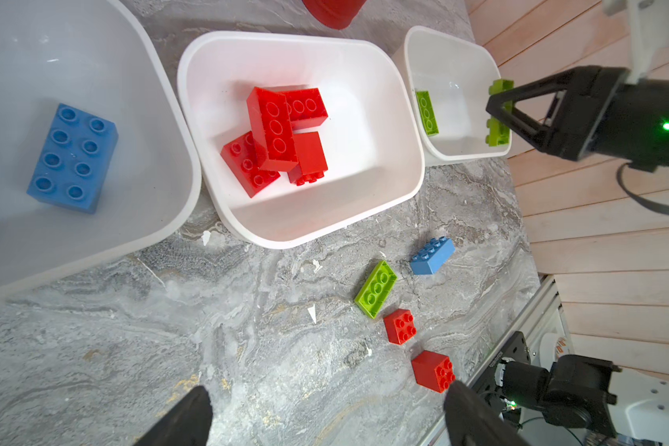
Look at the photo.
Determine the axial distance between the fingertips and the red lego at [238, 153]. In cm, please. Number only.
18.5

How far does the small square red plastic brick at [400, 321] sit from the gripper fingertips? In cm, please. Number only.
24.9

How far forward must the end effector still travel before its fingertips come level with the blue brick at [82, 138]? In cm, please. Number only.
13.5

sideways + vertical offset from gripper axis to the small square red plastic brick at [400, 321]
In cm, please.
right by 8.8, then down by 13.9

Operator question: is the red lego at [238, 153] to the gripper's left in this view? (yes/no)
yes

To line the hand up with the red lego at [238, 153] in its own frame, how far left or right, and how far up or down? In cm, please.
left by 8.0, then up by 4.8

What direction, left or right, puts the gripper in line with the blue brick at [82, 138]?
left

